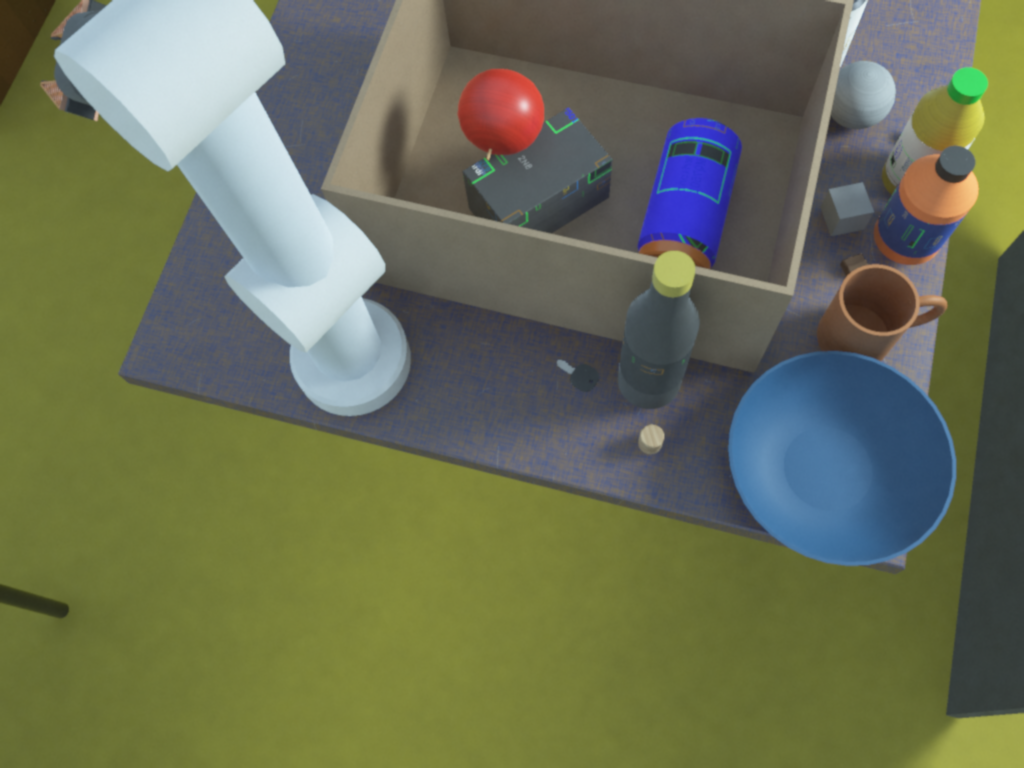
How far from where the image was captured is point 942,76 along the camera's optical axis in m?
1.044

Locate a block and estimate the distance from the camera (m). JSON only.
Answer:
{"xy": [847, 209], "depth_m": 0.956}

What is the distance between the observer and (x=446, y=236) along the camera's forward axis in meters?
0.853

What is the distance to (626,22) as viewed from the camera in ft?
3.197

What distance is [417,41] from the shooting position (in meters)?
0.971

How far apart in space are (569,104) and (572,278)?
281 millimetres

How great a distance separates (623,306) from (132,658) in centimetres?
123.2

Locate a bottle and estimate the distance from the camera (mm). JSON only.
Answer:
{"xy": [939, 123], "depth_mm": 888}

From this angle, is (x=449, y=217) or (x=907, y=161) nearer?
(x=449, y=217)

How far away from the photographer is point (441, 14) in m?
1.026

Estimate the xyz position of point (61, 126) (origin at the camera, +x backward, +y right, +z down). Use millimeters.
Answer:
(-2090, -955, -546)

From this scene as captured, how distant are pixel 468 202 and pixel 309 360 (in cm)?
22.9

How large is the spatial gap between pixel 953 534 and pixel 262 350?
1.277 m

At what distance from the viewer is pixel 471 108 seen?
89.2cm

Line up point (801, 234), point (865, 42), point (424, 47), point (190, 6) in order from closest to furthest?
point (190, 6), point (801, 234), point (424, 47), point (865, 42)

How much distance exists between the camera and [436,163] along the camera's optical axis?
3.393 feet

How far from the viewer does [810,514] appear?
884mm

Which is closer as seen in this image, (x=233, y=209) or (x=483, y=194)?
(x=233, y=209)

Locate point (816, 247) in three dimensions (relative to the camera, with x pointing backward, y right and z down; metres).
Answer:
(-0.982, 0.303, -0.136)
